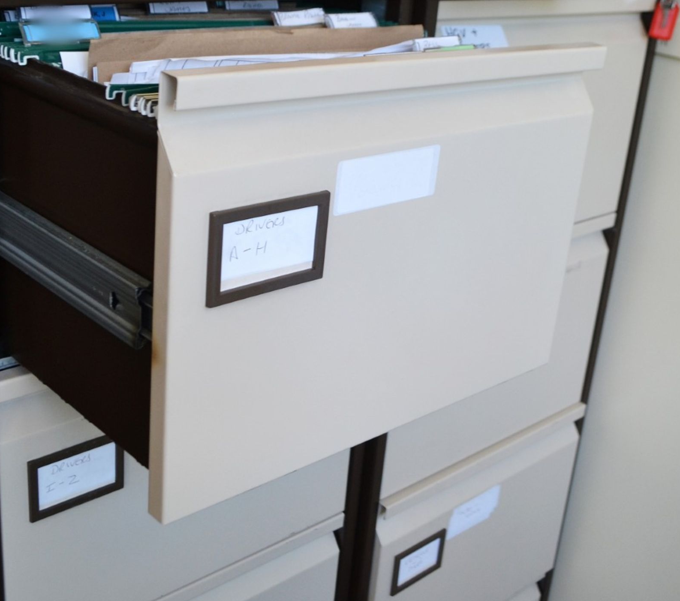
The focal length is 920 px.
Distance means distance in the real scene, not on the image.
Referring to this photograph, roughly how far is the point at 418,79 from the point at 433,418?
0.62 meters

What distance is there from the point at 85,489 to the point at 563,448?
78 cm

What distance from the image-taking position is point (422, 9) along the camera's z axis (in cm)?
86

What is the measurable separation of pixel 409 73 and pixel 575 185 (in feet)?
0.71

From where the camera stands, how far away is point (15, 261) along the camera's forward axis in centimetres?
66

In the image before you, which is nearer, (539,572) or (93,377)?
(93,377)

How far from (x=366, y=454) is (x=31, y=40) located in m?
0.62

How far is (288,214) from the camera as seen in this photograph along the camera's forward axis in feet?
1.72

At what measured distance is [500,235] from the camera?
0.68 metres

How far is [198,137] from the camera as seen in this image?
1.59 feet

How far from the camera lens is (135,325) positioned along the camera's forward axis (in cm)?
54

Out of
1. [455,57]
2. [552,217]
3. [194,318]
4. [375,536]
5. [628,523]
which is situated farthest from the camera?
[628,523]

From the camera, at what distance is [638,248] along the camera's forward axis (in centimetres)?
127

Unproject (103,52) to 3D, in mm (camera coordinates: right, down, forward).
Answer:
(-163, -171, 629)

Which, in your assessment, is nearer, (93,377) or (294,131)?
(294,131)

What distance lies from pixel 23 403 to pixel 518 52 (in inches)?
18.9

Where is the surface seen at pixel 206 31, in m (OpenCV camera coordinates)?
(-0.10, -0.21, 0.70)

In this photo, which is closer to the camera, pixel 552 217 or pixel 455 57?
pixel 455 57

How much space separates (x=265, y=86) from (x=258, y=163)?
4 cm

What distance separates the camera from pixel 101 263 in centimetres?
57

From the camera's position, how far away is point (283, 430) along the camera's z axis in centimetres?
60

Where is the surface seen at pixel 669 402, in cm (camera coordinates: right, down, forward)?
(45, 14, 128)

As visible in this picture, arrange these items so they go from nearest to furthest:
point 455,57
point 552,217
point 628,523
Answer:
1. point 455,57
2. point 552,217
3. point 628,523
